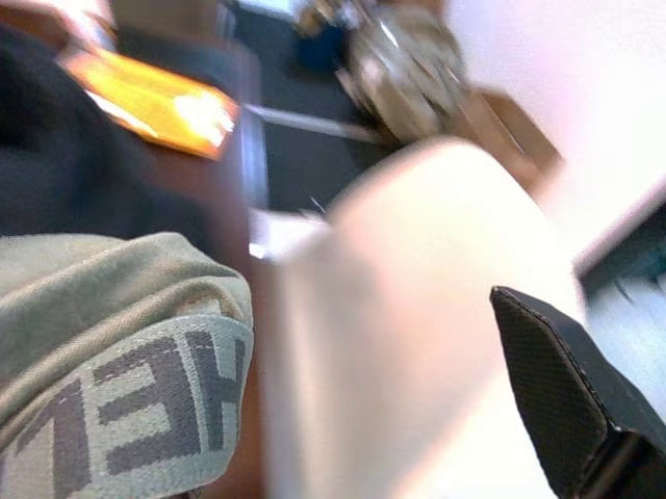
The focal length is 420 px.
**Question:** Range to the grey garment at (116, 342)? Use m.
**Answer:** 0.096 metres, roughly.

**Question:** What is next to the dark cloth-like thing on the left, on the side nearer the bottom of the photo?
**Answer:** Grey-green fabric with lettering

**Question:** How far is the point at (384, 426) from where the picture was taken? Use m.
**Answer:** Looks like 0.351 metres.

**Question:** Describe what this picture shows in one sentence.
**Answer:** A close-up, partly blurred view shows folded grey-green fabric with a band of dark block lettering at the left, a large pale shape in the middle, a black gripper part at the right, and a shiny orange item and other clutter behind.

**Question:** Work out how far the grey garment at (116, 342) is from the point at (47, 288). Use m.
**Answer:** That's roughly 0.024 metres.

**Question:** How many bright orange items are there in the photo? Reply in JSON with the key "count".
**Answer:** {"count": 1}

